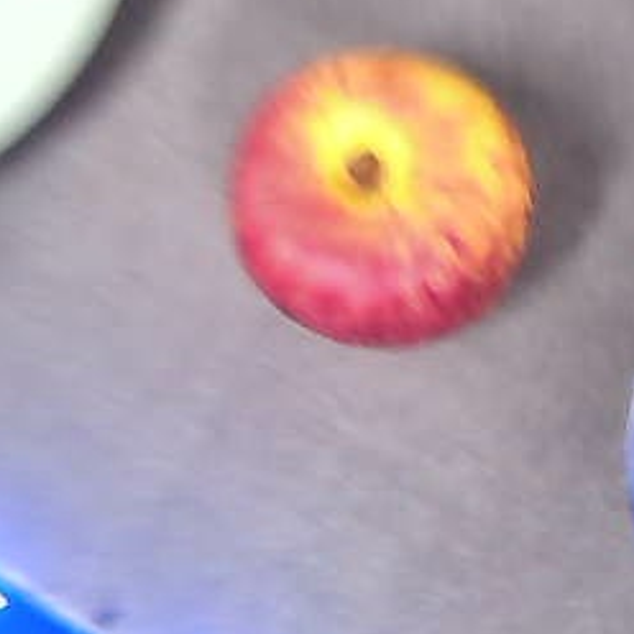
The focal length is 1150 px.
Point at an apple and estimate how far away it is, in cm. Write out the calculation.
Pixel: (382, 195)
Edge pixels: (233, 196), (533, 196)
Span in the image = 533 - 233 = 300 px
True span ≈ 7.1 cm
Depth = focal length × true span / span in the image = 1150 × 7.1 / 300 = 27.2 cm
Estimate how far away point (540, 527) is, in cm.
29.9
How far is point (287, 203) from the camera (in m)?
0.276
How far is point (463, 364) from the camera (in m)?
0.311
